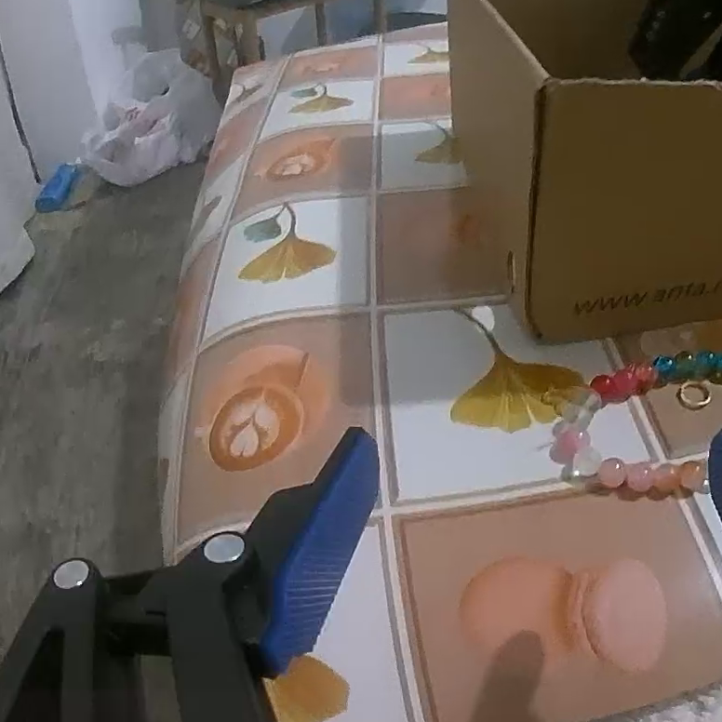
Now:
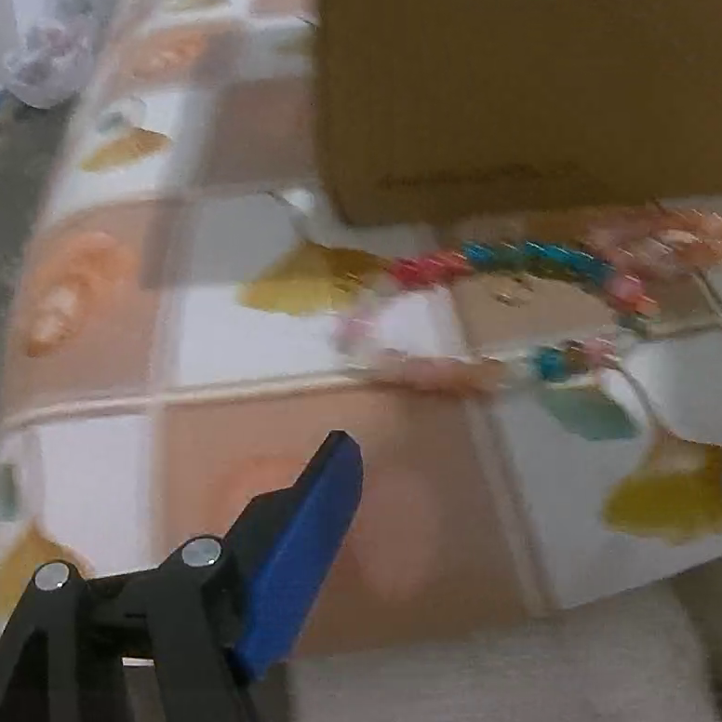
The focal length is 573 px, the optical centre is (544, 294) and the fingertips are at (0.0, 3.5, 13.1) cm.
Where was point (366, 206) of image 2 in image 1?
[561, 327]
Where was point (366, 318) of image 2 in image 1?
[576, 430]
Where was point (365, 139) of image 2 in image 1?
[565, 270]
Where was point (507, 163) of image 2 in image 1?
[683, 283]
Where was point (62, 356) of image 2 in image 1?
[266, 470]
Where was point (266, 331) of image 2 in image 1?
[483, 445]
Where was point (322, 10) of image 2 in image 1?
[534, 152]
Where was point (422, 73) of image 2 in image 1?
[621, 212]
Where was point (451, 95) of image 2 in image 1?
[644, 230]
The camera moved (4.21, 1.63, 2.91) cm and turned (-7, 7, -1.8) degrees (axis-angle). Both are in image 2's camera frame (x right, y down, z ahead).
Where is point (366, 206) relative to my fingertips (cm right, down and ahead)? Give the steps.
Same point in image 1: (561, 327)
Lens distortion: small
Without the rotation = (561, 327) rotated by (7, -7, 1.8) degrees = (491, 256)
Parallax in x = 491 - 366 = 125 px
Pixels from centre = 491 - 544 = -53 px
Depth = (focal length × move right - pixels from centre × move ahead) / parallax = (573 × 4.21 - (-53) × 2.91) / 125 = (2412.33 - (-154.23)) / 125 = 2566.56 / 125 = 20.5 cm
Right of the camera ≈ -6.7 cm
Down from the camera ≈ -3.3 cm
From the fingertips = (right, down, depth) - fingertips = (-6.7, -3.3, 20.5) - (0.0, 3.5, 13.1) = (-6.7, -6.8, 7.4) cm
Would the fingertips close on that exact spot? no
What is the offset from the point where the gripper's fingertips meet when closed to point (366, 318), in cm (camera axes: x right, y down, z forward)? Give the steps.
Same point in image 1: (576, 430)
Lens distortion: small
Without the rotation = (576, 430) rotated by (7, -7, 1.8) degrees = (503, 358)
Parallax in x = 503 - 366 = 137 px
Pixels from centre = 503 - 544 = -41 px
Depth = (focal length × move right - pixels from centre × move ahead) / parallax = (573 × 4.21 - (-41) × 2.91) / 137 = (2412.33 - (-119.31)) / 137 = 2531.64 / 137 = 18.5 cm
Right of the camera ≈ -5.9 cm
Down from the camera ≈ 0.8 cm
From the fingertips = (right, down, depth) - fingertips = (-5.9, 0.8, 18.5) - (0.0, 3.5, 13.1) = (-5.9, -2.7, 5.4) cm
Would the fingertips close on that exact spot? no
